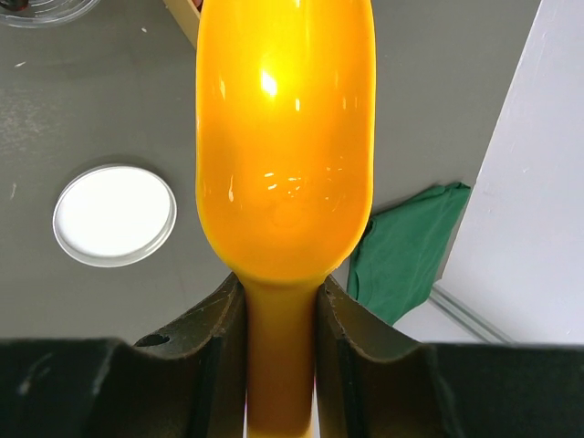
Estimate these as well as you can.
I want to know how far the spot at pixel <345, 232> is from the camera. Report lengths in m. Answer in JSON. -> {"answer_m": 0.110}
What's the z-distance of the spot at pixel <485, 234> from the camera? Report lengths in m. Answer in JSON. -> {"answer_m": 0.642}
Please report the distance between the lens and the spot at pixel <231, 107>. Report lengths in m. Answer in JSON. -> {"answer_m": 0.100}
